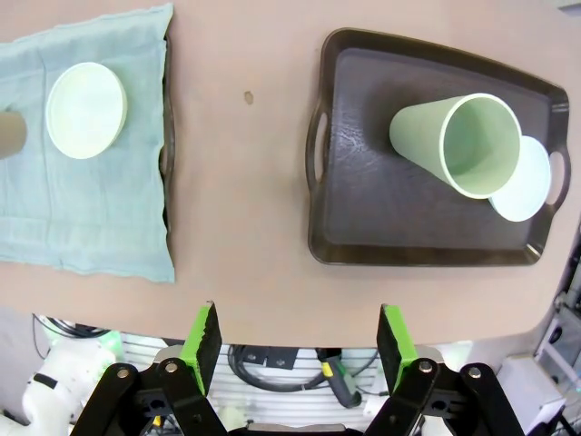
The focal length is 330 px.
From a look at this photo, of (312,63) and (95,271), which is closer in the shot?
(312,63)

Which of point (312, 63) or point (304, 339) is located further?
point (304, 339)

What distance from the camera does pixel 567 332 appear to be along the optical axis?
171.2 centimetres

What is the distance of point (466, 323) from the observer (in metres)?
0.496

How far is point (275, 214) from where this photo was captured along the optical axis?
16.55 inches

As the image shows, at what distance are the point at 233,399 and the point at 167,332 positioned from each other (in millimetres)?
354

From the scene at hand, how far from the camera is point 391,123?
37.9cm

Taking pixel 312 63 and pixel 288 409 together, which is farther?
pixel 288 409

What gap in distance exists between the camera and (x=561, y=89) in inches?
13.52

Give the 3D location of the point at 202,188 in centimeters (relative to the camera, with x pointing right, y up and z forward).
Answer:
(-11.6, 4.7, 40.5)

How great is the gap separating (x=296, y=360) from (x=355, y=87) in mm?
553

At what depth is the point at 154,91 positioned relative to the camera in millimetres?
346

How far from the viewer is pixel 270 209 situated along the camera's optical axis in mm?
418

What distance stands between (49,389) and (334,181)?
642 millimetres

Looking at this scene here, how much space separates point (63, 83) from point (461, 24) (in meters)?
0.509

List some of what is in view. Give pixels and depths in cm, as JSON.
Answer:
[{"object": "sage cup", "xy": [463, 146], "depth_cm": 32.0}, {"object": "blue bowl", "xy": [531, 196], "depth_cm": 36.5}]

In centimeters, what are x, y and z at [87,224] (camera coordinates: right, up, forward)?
(-29.0, 0.1, 40.0)

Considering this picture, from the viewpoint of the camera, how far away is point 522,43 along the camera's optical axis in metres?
0.347
